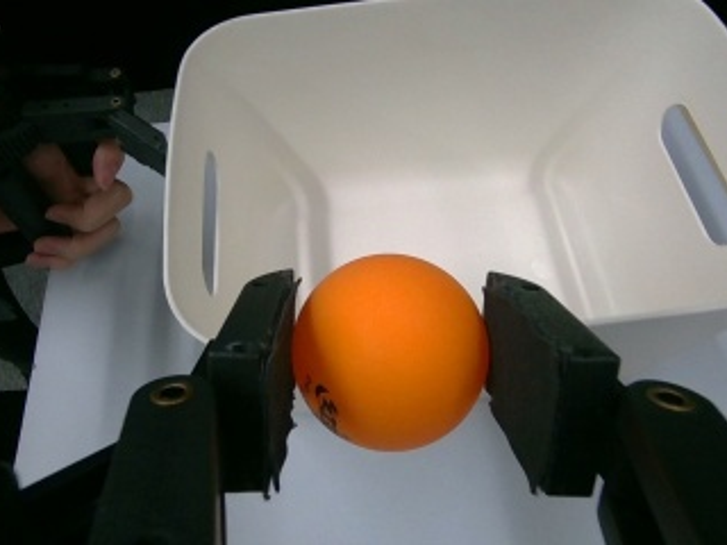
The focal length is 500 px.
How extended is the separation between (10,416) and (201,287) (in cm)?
42.6

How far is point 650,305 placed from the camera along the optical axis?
0.994 ft

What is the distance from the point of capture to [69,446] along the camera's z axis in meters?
0.297

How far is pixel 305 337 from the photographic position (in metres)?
0.089

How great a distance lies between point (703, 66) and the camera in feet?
0.867

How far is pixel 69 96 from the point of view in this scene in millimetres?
239

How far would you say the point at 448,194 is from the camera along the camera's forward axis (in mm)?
380

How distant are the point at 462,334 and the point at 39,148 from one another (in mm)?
275

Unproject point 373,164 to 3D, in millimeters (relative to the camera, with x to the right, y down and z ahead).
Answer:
(7, -79, 364)

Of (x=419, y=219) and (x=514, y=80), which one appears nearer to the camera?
(x=514, y=80)

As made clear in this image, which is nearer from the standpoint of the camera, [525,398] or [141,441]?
[141,441]

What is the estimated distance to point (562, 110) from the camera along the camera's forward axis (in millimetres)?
339

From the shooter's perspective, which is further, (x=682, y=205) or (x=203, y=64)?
(x=682, y=205)

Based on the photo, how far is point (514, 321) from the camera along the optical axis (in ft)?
0.277

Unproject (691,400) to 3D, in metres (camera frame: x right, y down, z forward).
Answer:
(0.044, 0.017, 0.068)

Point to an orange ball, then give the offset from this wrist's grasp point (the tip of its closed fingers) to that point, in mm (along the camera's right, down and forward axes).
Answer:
(389, 348), offset (1, 6, -33)

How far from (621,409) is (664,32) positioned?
0.947 feet

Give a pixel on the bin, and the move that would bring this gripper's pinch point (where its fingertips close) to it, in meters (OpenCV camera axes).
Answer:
[496, 146], offset (0.093, -0.098, 0.252)

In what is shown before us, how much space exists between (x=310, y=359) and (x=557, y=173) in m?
0.338
